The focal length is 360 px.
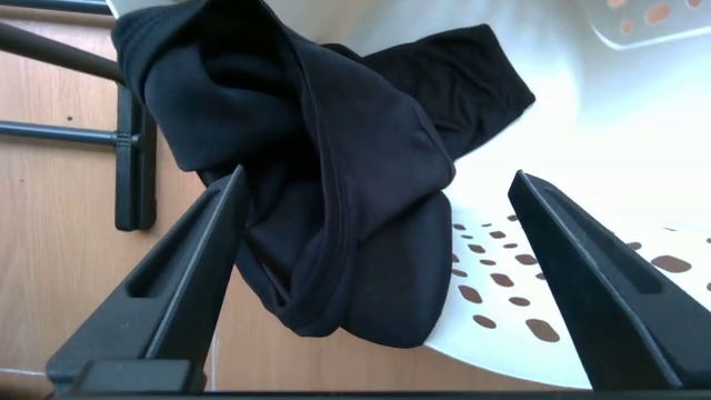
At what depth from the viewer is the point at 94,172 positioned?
48.7cm

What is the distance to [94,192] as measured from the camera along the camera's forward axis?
1.614 feet

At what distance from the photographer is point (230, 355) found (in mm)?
525

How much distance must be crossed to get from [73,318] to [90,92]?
32.8 cm

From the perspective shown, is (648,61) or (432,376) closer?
(648,61)

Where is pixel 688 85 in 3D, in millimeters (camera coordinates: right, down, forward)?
(297, -102, 315)

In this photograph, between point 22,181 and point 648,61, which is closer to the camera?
point 648,61

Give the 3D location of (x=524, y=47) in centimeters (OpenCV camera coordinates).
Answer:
(20.8, -18.5, 43.2)

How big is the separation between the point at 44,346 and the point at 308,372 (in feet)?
1.31

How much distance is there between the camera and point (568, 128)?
426mm

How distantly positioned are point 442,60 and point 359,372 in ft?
1.46

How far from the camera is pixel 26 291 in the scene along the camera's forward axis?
1.701 feet

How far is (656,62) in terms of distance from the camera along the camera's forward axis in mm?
344

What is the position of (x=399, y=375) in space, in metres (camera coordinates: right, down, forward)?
(0.067, 0.258, 0.527)

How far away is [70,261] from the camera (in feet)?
1.67

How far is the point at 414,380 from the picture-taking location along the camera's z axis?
0.53 m

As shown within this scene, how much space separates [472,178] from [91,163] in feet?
1.67

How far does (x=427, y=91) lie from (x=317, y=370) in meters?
0.42

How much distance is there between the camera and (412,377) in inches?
20.76

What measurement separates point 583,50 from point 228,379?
645 mm
